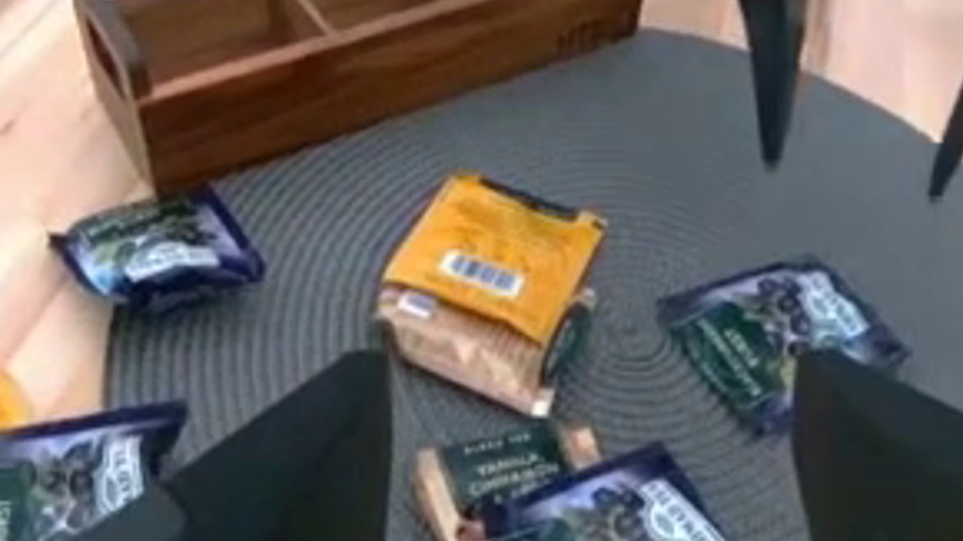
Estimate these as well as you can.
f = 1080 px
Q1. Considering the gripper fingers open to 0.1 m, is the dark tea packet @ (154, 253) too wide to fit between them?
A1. no

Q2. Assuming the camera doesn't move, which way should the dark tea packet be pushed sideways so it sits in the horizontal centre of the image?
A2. right

